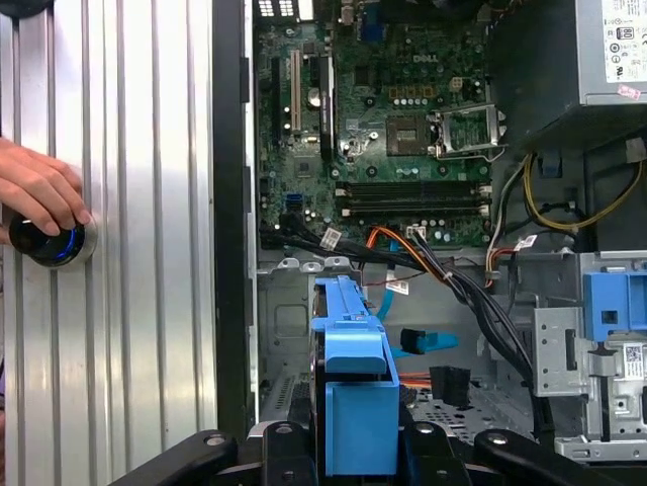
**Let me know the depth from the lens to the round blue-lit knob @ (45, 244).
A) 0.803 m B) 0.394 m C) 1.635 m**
B) 0.394 m

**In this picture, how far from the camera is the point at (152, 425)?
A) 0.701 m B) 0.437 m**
B) 0.437 m

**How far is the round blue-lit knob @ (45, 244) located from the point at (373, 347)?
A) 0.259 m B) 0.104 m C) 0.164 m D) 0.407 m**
D) 0.407 m

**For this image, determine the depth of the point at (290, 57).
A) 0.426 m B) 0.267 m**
A) 0.426 m

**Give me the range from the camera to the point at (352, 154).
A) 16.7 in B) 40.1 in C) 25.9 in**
A) 16.7 in

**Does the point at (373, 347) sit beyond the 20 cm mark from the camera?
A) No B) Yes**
A) No

